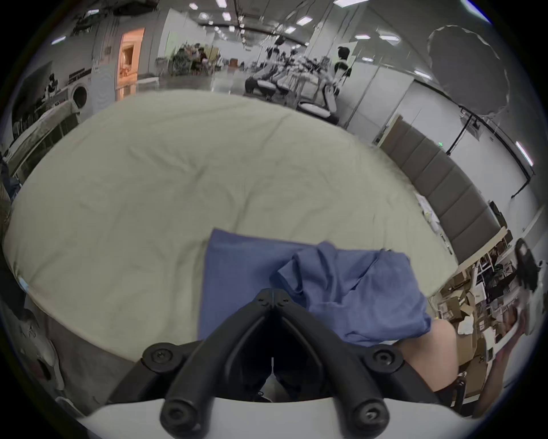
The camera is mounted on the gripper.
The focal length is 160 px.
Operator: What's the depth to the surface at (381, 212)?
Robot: 40.2 cm
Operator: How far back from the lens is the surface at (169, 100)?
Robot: 50.5 cm
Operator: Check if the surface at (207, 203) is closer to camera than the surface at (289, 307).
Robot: no
